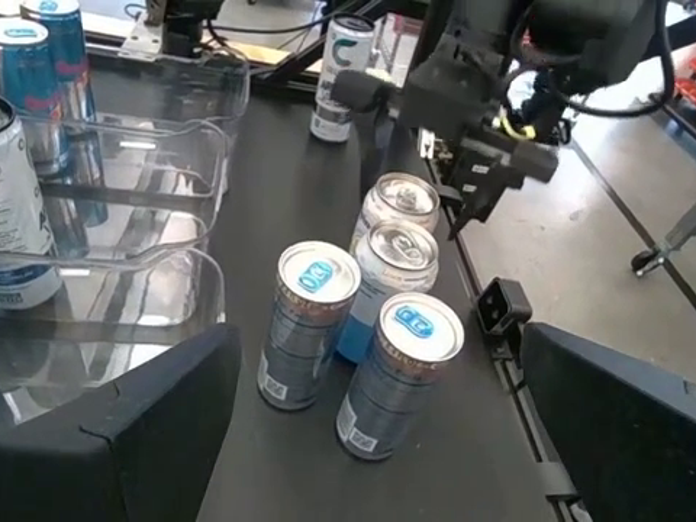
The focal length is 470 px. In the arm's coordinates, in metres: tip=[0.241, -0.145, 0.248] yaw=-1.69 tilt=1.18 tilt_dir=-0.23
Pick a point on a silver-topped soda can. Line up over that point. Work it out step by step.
Silver-topped soda can: at (316, 268)
Going straight down, the gripper lands: below the image
Offset right in the image ≈ 0.003 m
Offset up in the image ≈ 0.145 m
Image right, in the arm's axes = (cos(yaw), sin(yaw)) = (cos(-1.69), sin(-1.69)) = (-0.119, -0.993)
Image up, in the arm's axes = (-sin(yaw), cos(yaw)) = (0.993, -0.119)
Move = offset right · image right + offset up · image up = 0.003 · (-0.119, -0.993) + 0.145 · (0.993, -0.119) = (0.144, -0.020) m
New position = tip + move = (0.241, -0.145) + (0.144, -0.020) = (0.385, -0.165) m
Length of the move = √(0.144² + (-0.020)²) = 0.145 m
Lined up to begin with (within 0.02 m)? 0.145 ≥ 0.02, so no
